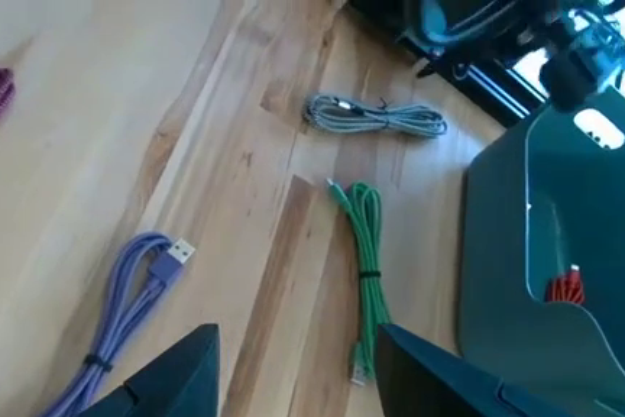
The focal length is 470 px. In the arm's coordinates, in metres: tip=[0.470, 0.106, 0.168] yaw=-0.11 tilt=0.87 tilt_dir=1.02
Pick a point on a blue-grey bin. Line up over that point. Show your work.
Blue-grey bin: pixel (612, 356)
Where the gripper would land: (131, 409)
Error right in the picture ≈ 0.252 m
Error up in the picture ≈ 0.031 m
Picture right, in the arm's axes = (cos(yaw), sin(yaw)) = (cos(-0.11), sin(-0.11)) = (0.994, -0.110)
Picture up, in the arm's axes = (-sin(yaw), cos(yaw)) = (0.110, 0.994)
Move = error right × picture right + error up × picture up = 0.252 × (0.994, -0.110) + 0.031 × (0.110, 0.994) = (0.254, 0.003) m
Goal = tip + move = (0.470, 0.106) + (0.254, 0.003) = (0.724, 0.109) m
Length of the move = √(0.254² + 0.003²) = 0.254 m
Lined up before the move (within 0.02 m)? 0.254 ≥ 0.02, so no
